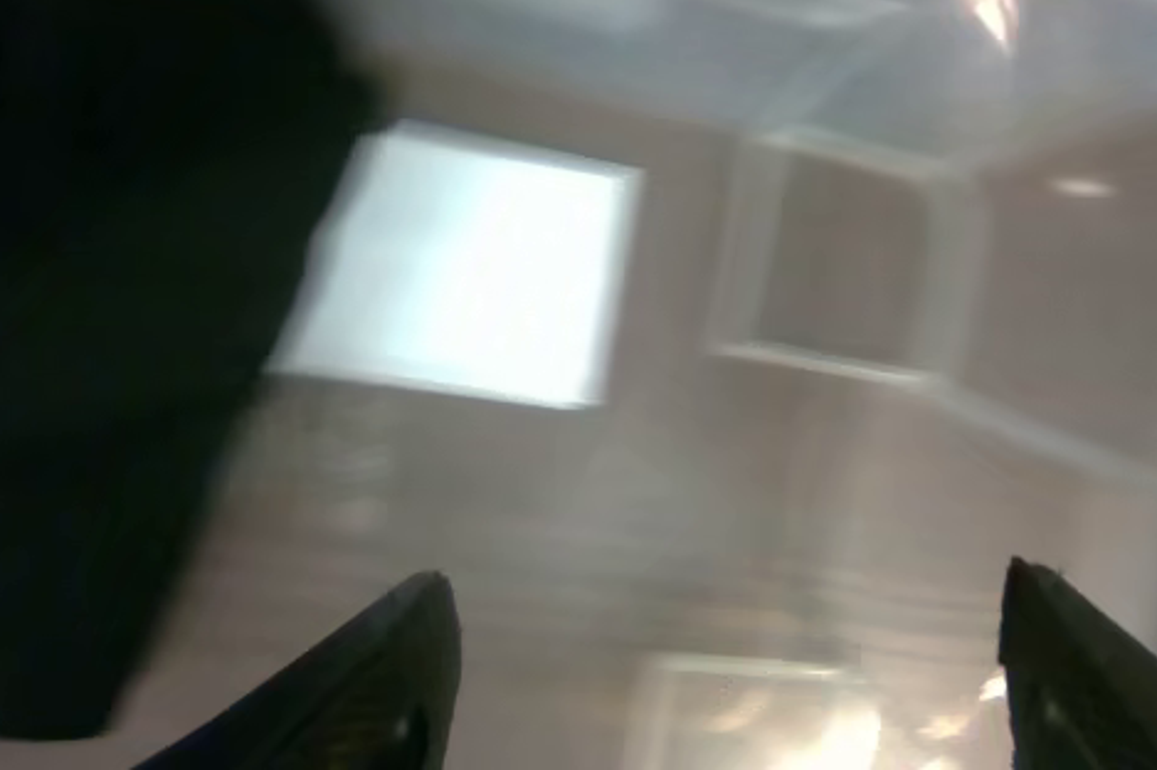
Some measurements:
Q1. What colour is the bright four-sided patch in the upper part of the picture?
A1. White

Q2. How much distance separates the camera from the object near x=85, y=304 in m? Leave out the unit.
A2. 0.218

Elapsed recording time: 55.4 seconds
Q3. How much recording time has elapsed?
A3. 55.4 seconds

Q4. width check, the object near x=469, y=265 vs 0.04 m: is it wider
A4. Yes

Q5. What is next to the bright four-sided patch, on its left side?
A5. A large, very dark shape is next to the patch on its left.

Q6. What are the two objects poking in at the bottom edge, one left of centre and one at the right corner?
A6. They look like the fingers of the gripper.

